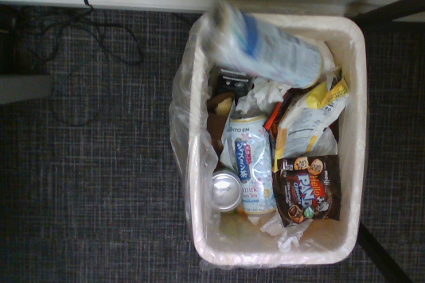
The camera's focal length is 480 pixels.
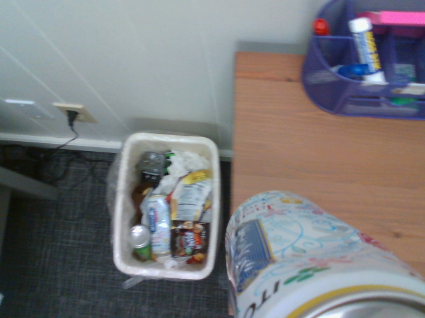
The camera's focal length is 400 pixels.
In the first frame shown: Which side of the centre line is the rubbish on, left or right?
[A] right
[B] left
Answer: [A]
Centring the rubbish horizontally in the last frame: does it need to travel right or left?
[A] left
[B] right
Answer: [B]
